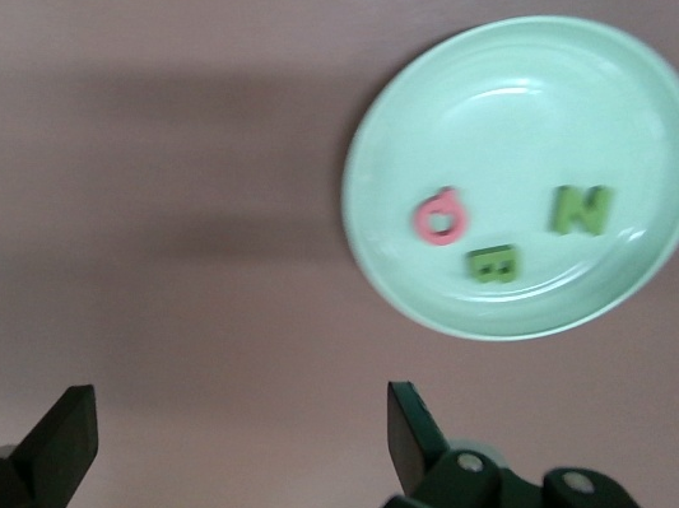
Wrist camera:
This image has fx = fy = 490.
**Question:** Quick one: lateral offset from the jaws to the plate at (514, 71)? Round it.
**Answer:** Right by 15 cm.

**Question:** What's the remaining forward stroke to the plate? Round it.
**Answer:** 13 cm.

